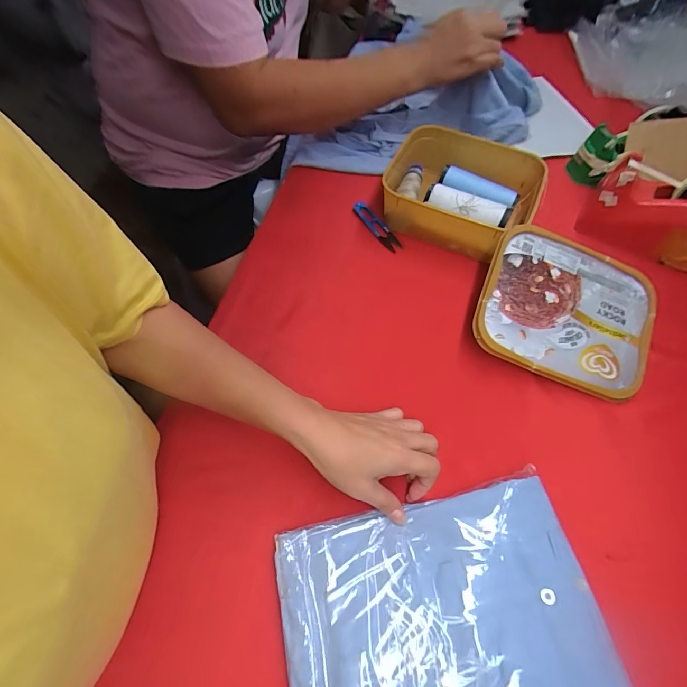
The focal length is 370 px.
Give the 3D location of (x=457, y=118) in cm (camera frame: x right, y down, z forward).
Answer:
(19.1, -37.7, 62.2)

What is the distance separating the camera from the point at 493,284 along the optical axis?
0.420 m

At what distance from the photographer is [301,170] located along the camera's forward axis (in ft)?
1.951

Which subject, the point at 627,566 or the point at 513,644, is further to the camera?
the point at 627,566

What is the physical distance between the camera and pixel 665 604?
31.9 centimetres

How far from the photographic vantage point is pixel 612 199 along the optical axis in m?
0.484

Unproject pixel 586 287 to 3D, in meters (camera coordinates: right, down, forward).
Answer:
(0.281, -0.065, 0.429)

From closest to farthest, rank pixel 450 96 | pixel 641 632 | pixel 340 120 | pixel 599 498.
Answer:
pixel 641 632 → pixel 599 498 → pixel 340 120 → pixel 450 96

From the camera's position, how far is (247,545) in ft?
1.110

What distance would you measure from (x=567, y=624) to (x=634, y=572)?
0.331ft

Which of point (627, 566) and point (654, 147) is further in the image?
point (654, 147)

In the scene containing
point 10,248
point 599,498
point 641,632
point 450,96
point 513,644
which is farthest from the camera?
point 450,96

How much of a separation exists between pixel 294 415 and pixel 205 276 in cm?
55.1

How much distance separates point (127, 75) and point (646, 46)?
38.67 inches

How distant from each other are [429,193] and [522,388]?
287mm

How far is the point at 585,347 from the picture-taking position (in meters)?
0.415

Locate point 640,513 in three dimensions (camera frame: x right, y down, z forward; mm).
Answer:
(286, 164, 358)

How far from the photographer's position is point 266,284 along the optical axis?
0.520 metres

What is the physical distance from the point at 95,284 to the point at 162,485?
0.202 m

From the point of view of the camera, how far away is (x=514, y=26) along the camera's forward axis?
804 millimetres

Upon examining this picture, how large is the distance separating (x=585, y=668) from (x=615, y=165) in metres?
0.561

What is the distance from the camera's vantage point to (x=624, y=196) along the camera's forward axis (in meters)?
0.477

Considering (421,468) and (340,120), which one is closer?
(421,468)
